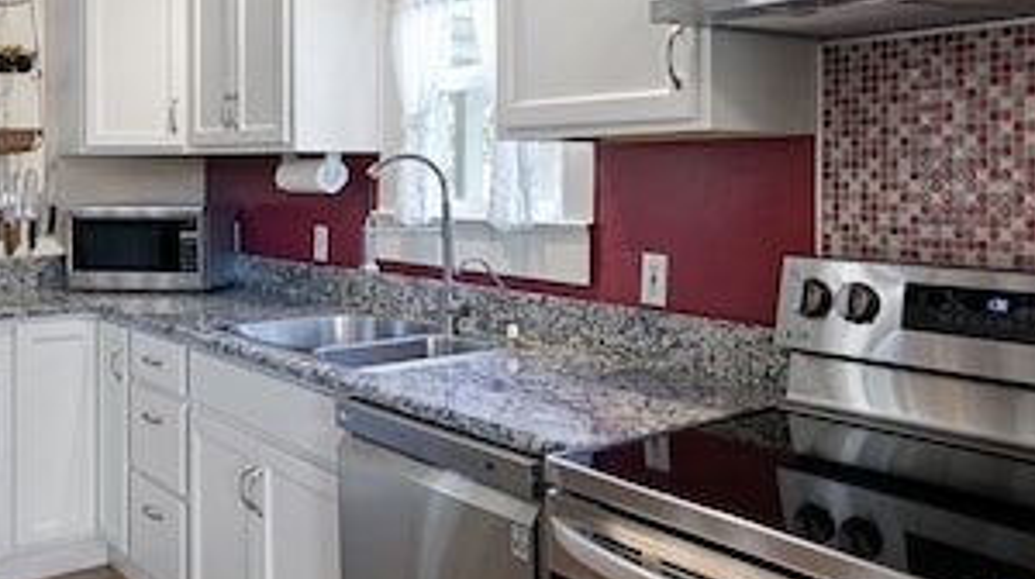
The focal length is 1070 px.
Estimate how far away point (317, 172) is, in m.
3.282
